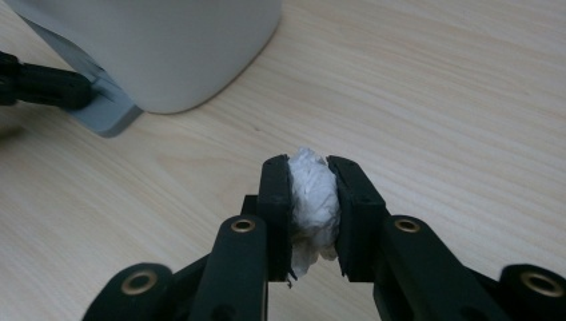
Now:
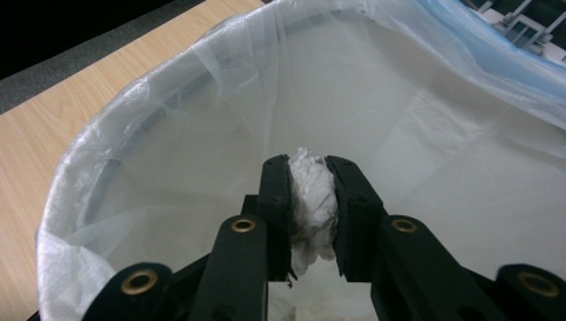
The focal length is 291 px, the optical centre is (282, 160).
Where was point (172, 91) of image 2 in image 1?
out of view
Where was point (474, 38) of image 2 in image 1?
out of view
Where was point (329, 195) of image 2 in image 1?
moved
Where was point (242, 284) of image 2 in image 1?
on the gripper
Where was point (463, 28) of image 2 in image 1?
out of view
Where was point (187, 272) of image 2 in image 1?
on the gripper
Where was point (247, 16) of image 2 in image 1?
out of view
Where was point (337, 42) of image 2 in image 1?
out of view
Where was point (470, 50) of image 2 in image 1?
out of view
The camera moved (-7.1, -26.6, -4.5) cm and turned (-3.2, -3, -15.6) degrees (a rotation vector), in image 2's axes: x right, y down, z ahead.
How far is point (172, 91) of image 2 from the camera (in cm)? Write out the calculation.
Same point in image 1: out of view, so can't triangulate
Depth by eye ≈ 12.6 cm
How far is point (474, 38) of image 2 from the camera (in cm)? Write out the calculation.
Same point in image 1: out of view, so can't triangulate
Depth by eye ≈ 12.7 cm
